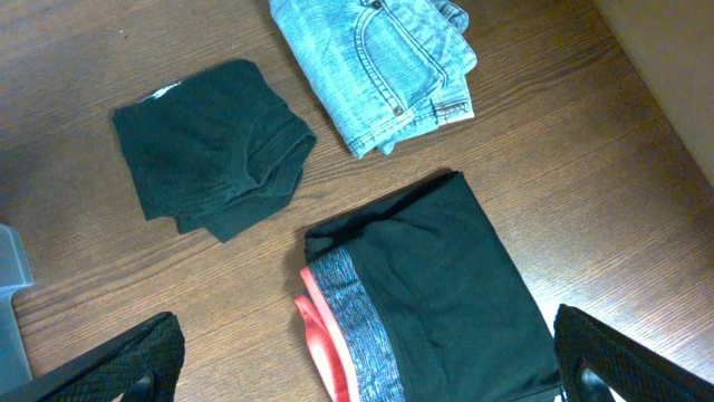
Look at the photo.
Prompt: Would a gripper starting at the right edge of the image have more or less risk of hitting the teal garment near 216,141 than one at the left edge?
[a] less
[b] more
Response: [a] less

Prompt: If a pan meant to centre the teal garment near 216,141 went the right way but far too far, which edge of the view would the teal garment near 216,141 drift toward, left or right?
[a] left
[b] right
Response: [b] right

